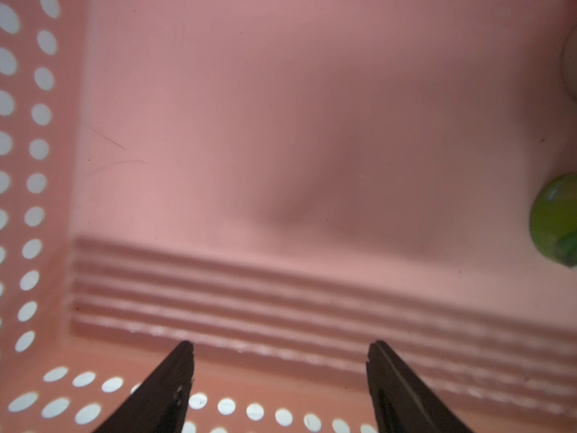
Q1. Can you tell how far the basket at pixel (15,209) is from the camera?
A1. 0.100 m

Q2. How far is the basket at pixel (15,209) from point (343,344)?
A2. 0.172 m

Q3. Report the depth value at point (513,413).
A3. 0.150 m

